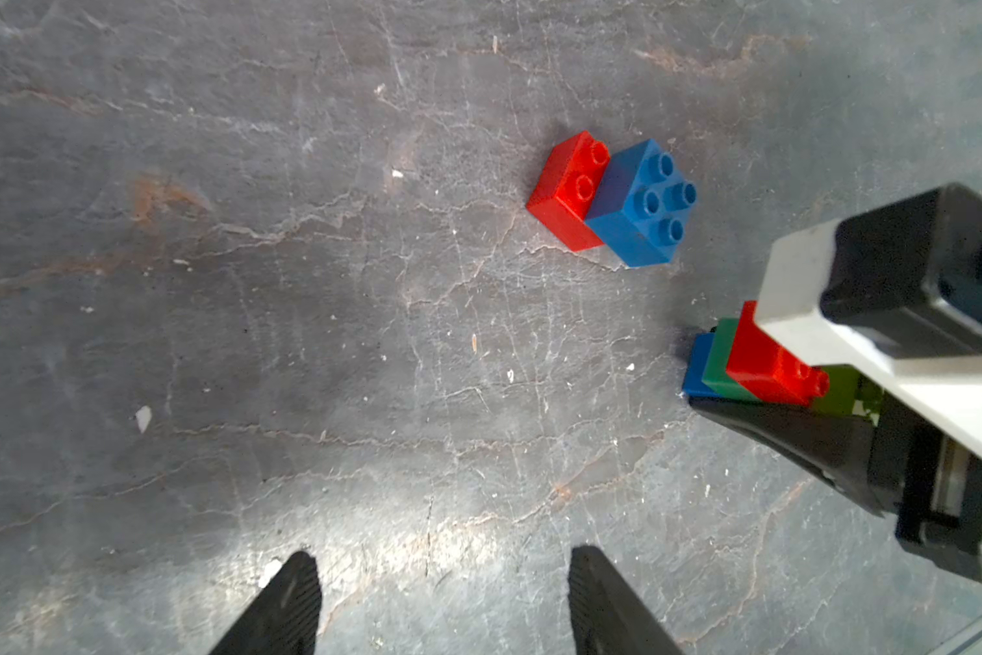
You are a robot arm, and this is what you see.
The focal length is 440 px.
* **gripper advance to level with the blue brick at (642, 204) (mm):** 97
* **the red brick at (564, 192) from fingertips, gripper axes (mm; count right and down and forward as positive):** (49, -57, 112)
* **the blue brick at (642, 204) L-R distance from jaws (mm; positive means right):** 73
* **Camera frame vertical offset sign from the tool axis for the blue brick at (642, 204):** up
